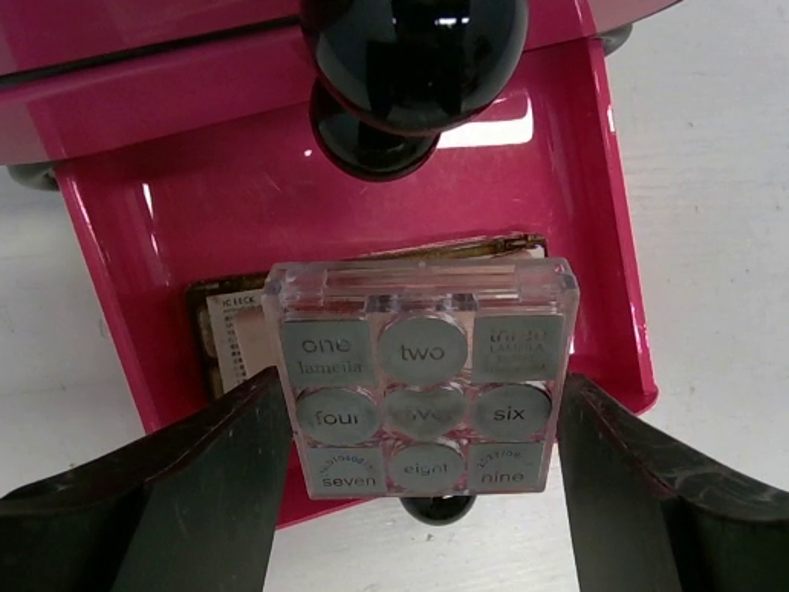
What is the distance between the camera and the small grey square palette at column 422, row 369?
5.0 inches

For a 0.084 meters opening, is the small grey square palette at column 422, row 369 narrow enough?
yes

